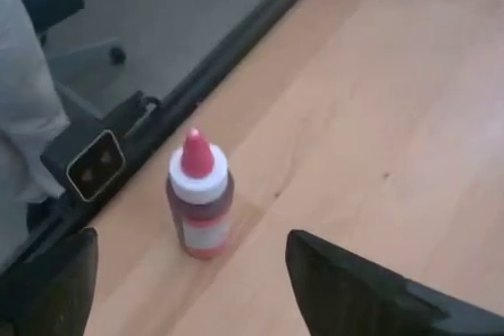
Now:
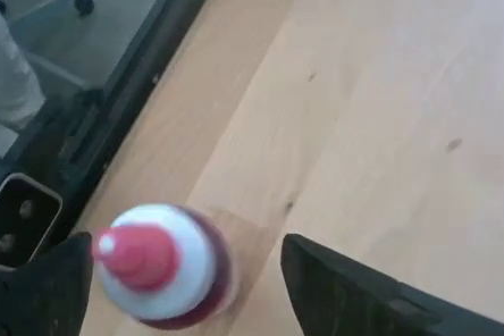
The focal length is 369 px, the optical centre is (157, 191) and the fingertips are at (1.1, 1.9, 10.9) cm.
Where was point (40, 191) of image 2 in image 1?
[116, 148]
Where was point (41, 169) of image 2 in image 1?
[119, 136]
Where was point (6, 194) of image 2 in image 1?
[99, 143]
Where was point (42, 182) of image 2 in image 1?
[119, 143]
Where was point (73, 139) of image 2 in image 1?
[137, 127]
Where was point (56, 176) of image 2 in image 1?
[124, 146]
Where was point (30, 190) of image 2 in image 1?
[112, 145]
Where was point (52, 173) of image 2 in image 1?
[122, 143]
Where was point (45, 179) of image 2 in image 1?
[120, 143]
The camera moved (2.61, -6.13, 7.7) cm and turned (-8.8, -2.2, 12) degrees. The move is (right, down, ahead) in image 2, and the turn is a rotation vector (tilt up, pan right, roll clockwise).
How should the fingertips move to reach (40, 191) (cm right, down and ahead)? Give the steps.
Match in image 1: (116, 148)
Lens distortion: small
Without the rotation = (116, 148) rotated by (8.8, 2.2, -12) degrees = (115, 98)
Parallax in y = 98 − 191 = -93 px
Pixels from centre = 98 − 191 = -93 px
Depth = (focal length × move down − pixels from centre × move ahead) ÷ parallax = (369 × (-6.13) − (-93) × 7.7) ÷ (-93) = (-2261.97 − (-716.1)) ÷ (-93) = -1545.87 ÷ (-93) = 16.6 cm
Right of the camera = (x − centre x) × depth ÷ focal length = (40 − 157) × 16.6 ÷ 369 = -5.3 cm
Down from the camera = (y − centre y) × depth ÷ focal length = (191 − 191) × 16.6 ÷ 369 = 0.0 cm
Offset = (right, down, depth) − fingertips = (-5.3, 0.0, 16.6) − (1.1, 1.9, 10.9) = (-6.4, -1.9, 5.7) cm
Between the fingers? no
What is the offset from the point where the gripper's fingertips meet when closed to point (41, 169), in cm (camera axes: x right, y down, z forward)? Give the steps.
Match in image 1: (119, 136)
Lens distortion: small
Without the rotation = (119, 136) rotated by (8.8, 2.2, -12) degrees = (115, 85)
Parallax in y = 85 − 169 = -84 px
Pixels from centre = 85 − 191 = -106 px
Depth = (focal length × move down − pixels from centre × move ahead) ÷ parallax = (369 × (-6.13) − (-106) × 7.7) ÷ (-84) = (-2261.97 − (-816.2)) ÷ (-84) = -1445.77 ÷ (-84) = 17.2 cm
Right of the camera = (x − centre x) × depth ÷ focal length = (41 − 157) × 17.2 ÷ 369 = -5.4 cm
Down from the camera = (y − centre y) × depth ÷ focal length = (169 − 191) × 17.2 ÷ 369 = -1.0 cm
Offset = (right, down, depth) − fingertips = (-5.4, -1.0, 17.2) − (1.1, 1.9, 10.9) = (-6.5, -2.9, 6.3) cm
Between the fingers? no
